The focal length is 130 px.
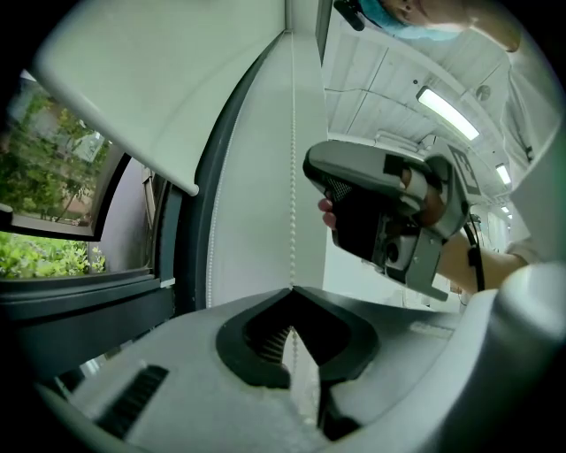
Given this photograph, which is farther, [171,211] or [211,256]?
[211,256]

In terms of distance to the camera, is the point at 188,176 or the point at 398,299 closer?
the point at 188,176

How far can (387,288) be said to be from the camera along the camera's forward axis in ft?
5.18

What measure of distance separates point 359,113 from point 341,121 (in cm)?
26.3

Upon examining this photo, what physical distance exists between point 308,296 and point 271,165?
24.8 cm

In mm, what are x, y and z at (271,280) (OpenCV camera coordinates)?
(-25, 98, 229)

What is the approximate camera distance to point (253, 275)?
9.07 inches

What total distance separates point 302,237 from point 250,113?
0.33m

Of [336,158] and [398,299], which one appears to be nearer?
[336,158]

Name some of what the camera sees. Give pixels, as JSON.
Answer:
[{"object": "chain", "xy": [293, 178]}, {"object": "glass", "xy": [44, 168]}]

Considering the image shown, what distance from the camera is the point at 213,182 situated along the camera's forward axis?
0.23 metres

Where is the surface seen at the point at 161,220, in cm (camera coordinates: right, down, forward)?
(-20.2, -0.8, 17.0)

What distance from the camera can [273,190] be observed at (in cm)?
24.9

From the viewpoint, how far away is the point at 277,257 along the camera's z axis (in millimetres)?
233

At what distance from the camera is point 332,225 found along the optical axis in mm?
130

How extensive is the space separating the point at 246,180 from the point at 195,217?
11.8 centimetres

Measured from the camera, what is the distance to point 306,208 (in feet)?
0.79

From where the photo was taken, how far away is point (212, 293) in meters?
0.23
